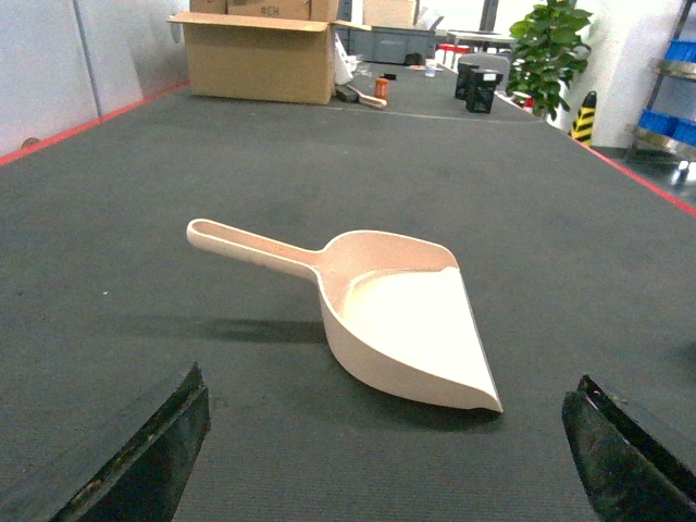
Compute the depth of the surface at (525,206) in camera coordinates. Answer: about 78.2 centimetres
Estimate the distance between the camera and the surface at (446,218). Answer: about 70.9 centimetres
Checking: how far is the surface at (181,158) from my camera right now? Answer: about 89.2 centimetres
